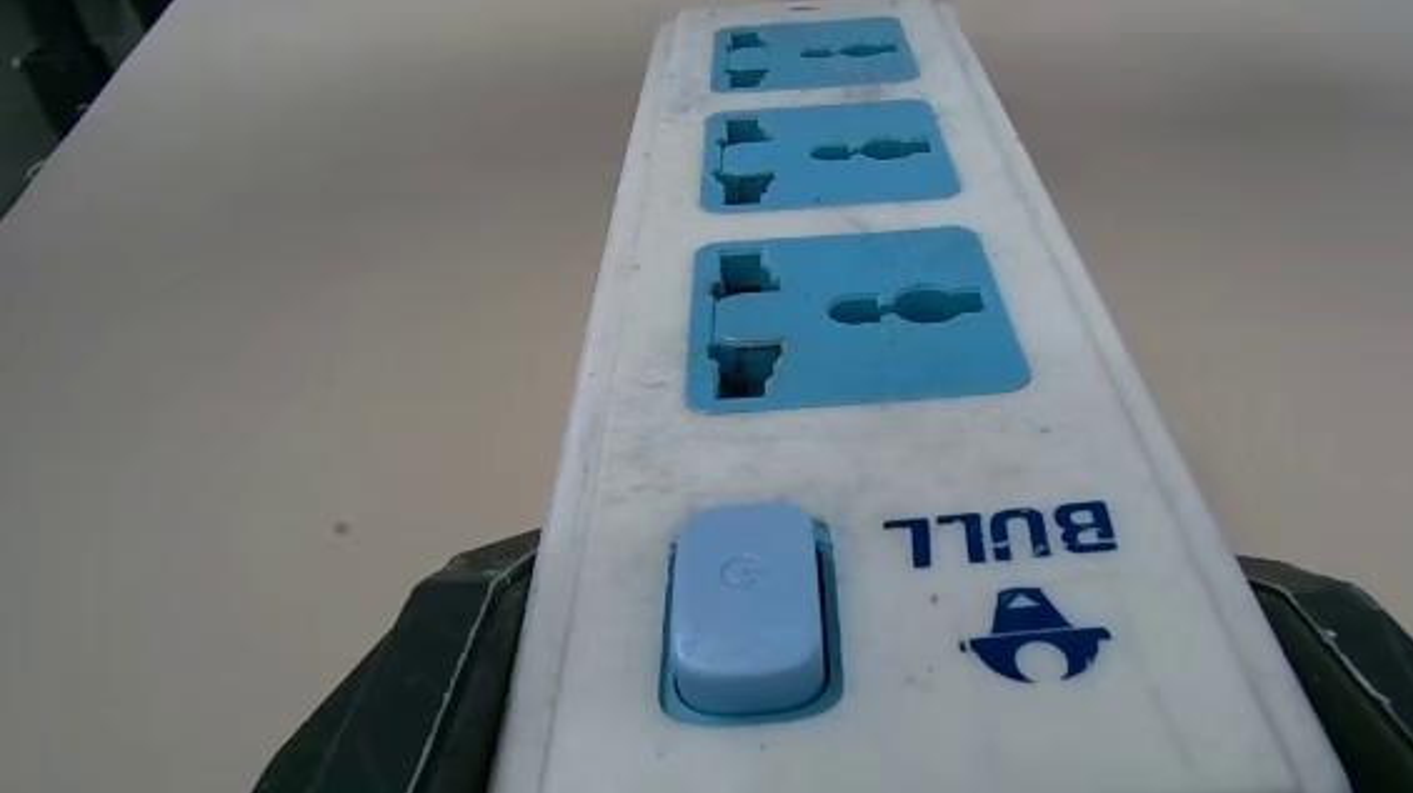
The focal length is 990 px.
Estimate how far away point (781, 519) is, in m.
0.07
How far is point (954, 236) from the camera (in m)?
0.11
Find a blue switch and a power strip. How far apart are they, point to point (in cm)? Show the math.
Blue switch: pixel (746, 636), depth ≈ 6.5 cm
Power strip: pixel (904, 666), depth ≈ 6.6 cm
Gap in the image plane ≈ 1.1 cm
Depth gap = 6.6 - 6.5 = 0.1 cm
Straight-line distance = sqrt(gap in the image plane^2 + depth gap^2) = sqrt(1.1^2 + 0.1^2) = 1.1 cm
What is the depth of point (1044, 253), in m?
0.11
